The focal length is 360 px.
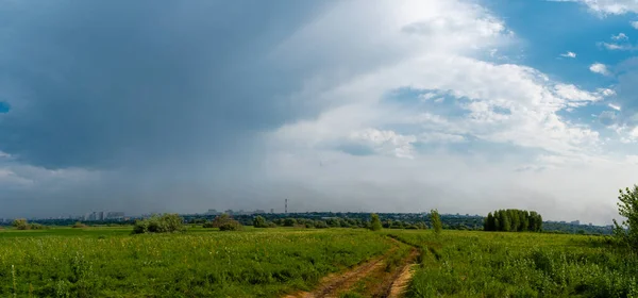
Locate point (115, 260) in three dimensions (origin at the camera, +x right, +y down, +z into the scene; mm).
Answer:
(-11349, 6193, 19812)

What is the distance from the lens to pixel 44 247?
938 inches

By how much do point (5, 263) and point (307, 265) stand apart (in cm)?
1574

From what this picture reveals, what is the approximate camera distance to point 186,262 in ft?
67.9

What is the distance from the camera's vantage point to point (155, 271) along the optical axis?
18.3 metres

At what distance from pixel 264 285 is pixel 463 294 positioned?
9737 millimetres

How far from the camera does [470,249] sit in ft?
113

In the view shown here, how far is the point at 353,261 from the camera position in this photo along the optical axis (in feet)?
92.1

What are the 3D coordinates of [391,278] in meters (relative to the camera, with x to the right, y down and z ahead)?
(4.60, 8.17, 22.47)

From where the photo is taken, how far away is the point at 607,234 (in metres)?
24.8

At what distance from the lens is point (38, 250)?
69.5 feet

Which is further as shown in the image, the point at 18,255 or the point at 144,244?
the point at 144,244

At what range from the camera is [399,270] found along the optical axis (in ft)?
84.4

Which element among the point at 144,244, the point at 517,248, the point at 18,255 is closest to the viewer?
the point at 18,255

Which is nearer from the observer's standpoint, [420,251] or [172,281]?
[172,281]

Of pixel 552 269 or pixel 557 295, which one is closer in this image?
pixel 557 295

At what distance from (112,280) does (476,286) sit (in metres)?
17.1

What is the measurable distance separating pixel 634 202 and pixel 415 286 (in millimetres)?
15315

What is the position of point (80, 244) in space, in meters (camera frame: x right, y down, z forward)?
(-18.00, 7.18, 26.81)

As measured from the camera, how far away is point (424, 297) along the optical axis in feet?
46.9

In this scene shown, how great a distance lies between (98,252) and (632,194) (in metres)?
32.8

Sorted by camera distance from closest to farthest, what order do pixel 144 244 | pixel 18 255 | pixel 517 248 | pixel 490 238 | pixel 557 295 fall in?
1. pixel 557 295
2. pixel 18 255
3. pixel 144 244
4. pixel 517 248
5. pixel 490 238

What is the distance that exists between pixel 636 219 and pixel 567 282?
25.1ft
